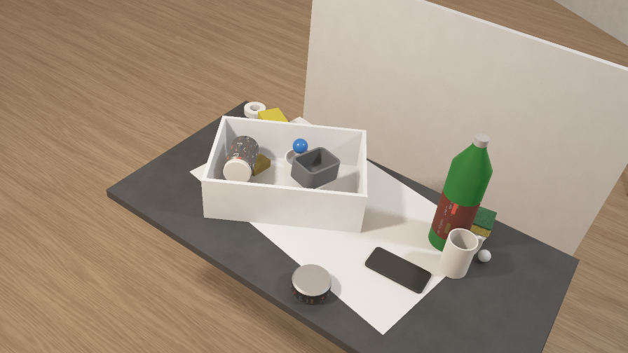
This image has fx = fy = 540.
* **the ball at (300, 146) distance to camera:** 1.4 meters
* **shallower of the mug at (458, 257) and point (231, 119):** the mug at (458, 257)
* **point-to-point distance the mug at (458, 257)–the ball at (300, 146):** 0.5 meters
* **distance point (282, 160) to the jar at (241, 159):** 0.2 meters
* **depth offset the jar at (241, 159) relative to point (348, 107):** -0.6 meters
